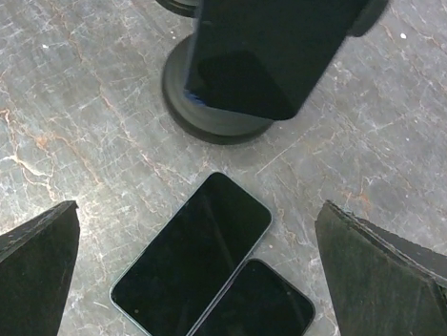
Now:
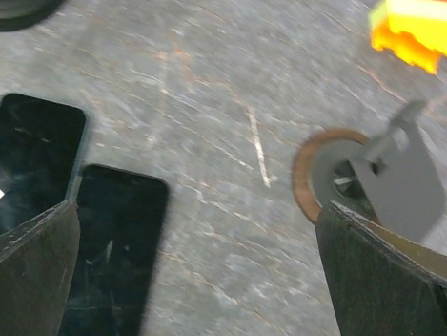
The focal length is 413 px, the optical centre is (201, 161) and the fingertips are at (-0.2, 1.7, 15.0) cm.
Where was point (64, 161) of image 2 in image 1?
[238, 246]
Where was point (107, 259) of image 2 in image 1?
out of view
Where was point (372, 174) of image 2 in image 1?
out of view
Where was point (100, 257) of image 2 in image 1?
out of view
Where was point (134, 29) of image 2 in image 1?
[334, 163]
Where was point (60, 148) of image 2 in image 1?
[240, 233]
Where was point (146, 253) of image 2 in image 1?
out of view
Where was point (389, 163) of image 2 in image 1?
out of view
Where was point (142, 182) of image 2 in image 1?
[294, 295]
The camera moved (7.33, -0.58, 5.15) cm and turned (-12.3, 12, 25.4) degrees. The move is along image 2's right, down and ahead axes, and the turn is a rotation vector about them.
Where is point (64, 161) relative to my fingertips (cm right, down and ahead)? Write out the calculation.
Same point in image 1: (238, 246)
Lens distortion: small
With the camera's turn undone = (238, 246) rotated by (12.3, -12, -25.4) degrees = (167, 154)
Parallax in x = 167 − 64 = 103 px
Pixels from centre = 167 − 201 = -34 px
Depth = (focal length × move right − pixels from centre × move ahead) / parallax = (413 × 7.33 − (-34) × 5.15) / 103 = (3027.29 − (-175.1)) / 103 = 3202.39 / 103 = 31.1 cm
Right of the camera = (x − centre x) × depth / focal length = (64 − 201) × 31.1 / 413 = -10.3 cm
Down from the camera = (y − centre y) × depth / focal length = (161 − 161) × 31.1 / 413 = 0.0 cm
From the fingertips = (right, down, depth) − fingertips = (-10.3, 0.0, 31.1) − (-0.2, 1.7, 15.0) = (-10.1, -1.7, 16.1) cm
Is that point where the fingertips would close? no
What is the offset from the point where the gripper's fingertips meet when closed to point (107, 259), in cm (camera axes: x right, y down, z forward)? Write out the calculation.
Same point in image 1: out of view, so can't triangulate
Depth by eye ≈ 29.9 cm
Right of the camera = (x − centre x) × depth / focal length = (107 − 201) × 29.9 / 413 = -6.8 cm
Down from the camera = (y − centre y) × depth / focal length = (259 − 161) × 29.9 / 413 = 7.1 cm
From the fingertips = (right, down, depth) − fingertips = (-6.8, 7.1, 29.9) − (-0.2, 1.7, 15.0) = (-6.6, 5.4, 14.9) cm
Is that point where the fingertips would close? no
